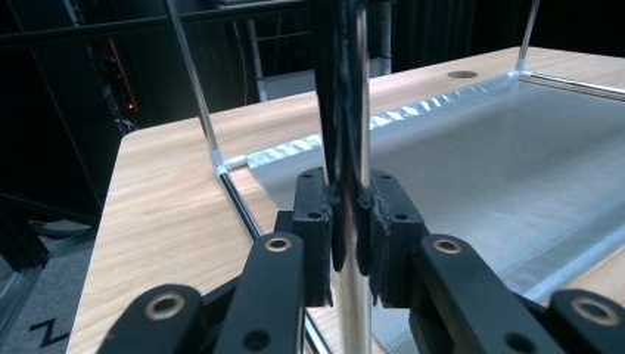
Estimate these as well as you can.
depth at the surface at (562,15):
115.1 cm
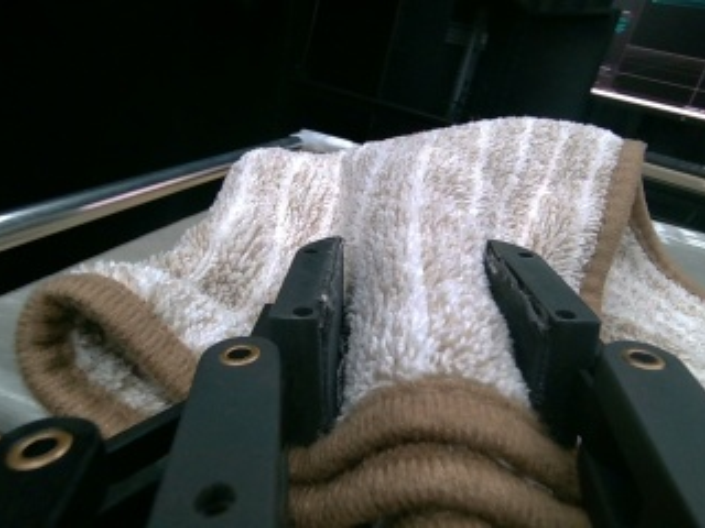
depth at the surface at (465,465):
6.9 cm
